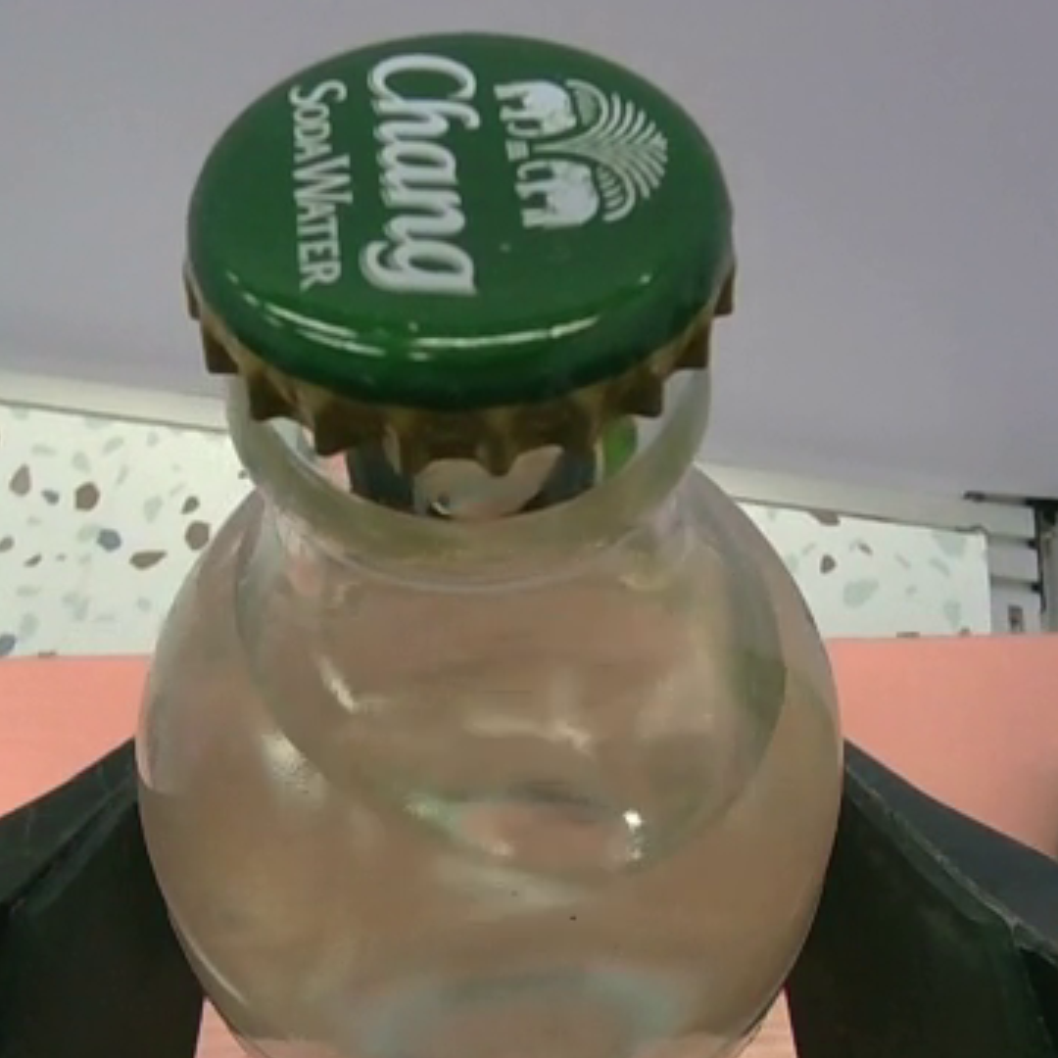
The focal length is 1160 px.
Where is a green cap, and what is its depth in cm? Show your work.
Pixel: (448, 227)
Endpoints: (189, 242), (730, 242)
Size in pixels = 730 - 189 = 541 px
Actual size ≈ 2.6 cm
Distance from the camera = focal length × actual size / size in pixels = 1160 × 2.6 / 541 = 5.6 cm
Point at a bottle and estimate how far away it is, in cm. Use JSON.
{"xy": [495, 750], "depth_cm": 7.6}
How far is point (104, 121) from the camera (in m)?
0.53
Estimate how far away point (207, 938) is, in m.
0.10
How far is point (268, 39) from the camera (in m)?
0.48
